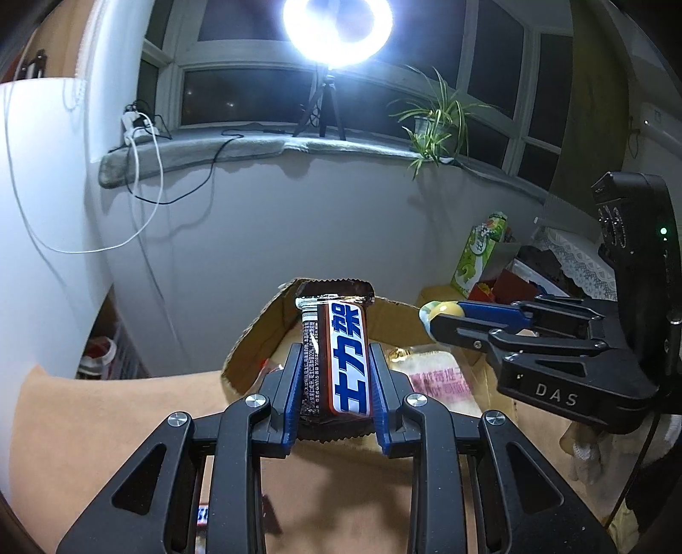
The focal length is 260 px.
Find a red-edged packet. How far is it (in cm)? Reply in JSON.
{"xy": [337, 385], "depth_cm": 9.3}
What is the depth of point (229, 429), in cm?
6.1
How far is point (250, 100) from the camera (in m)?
0.983
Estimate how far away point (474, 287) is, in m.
0.821
